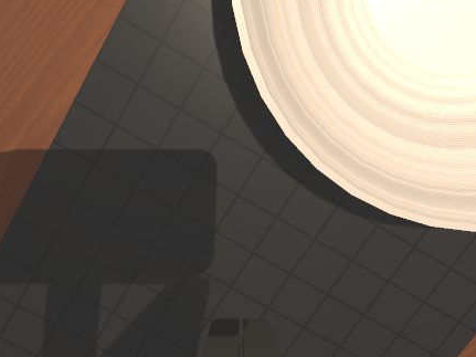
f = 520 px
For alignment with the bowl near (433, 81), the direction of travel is right.
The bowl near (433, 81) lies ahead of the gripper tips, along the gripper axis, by 11cm.
